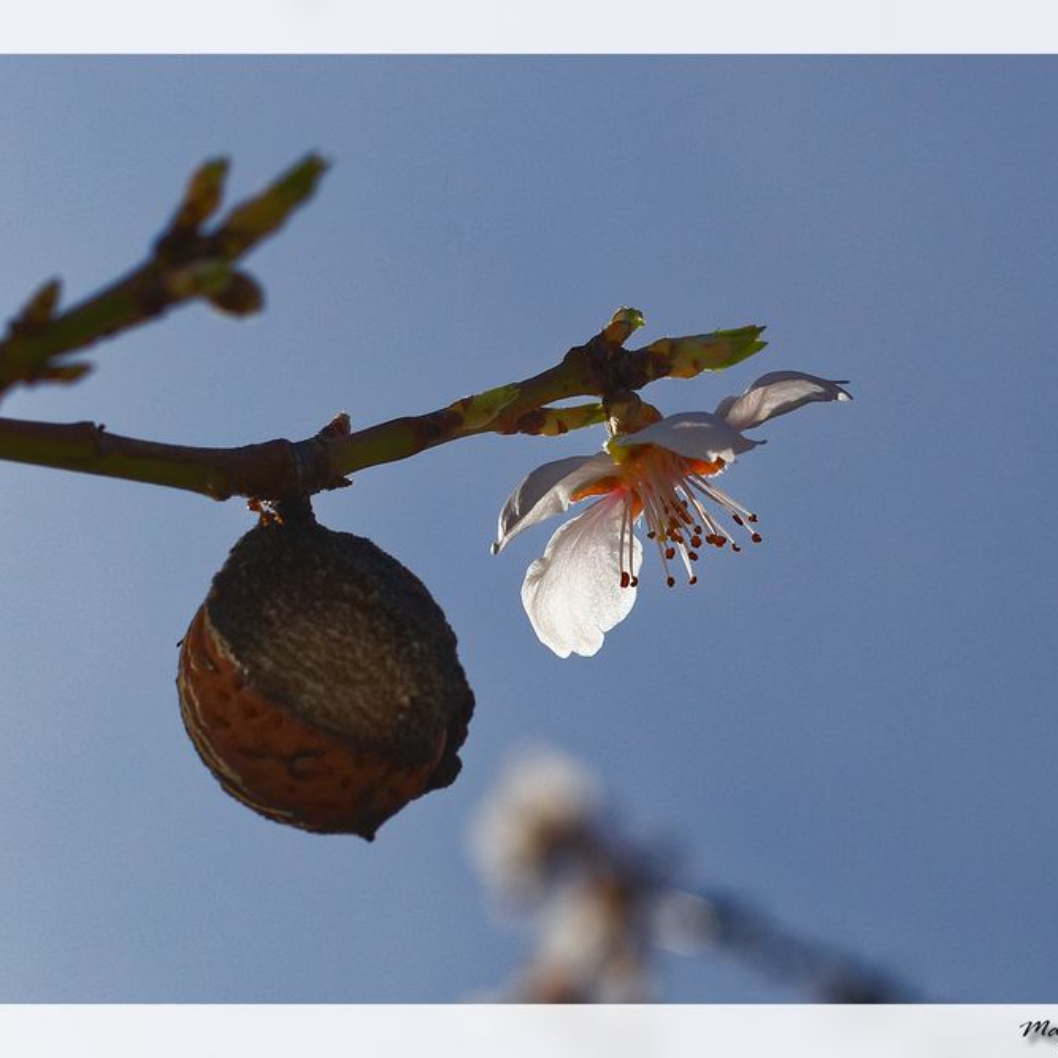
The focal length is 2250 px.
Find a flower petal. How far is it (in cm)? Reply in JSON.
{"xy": [581, 581], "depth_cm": 24.0}
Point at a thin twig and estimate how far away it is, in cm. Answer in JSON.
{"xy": [189, 460], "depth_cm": 19.5}
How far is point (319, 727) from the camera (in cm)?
19.8
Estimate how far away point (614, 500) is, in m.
0.240
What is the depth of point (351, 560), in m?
0.207
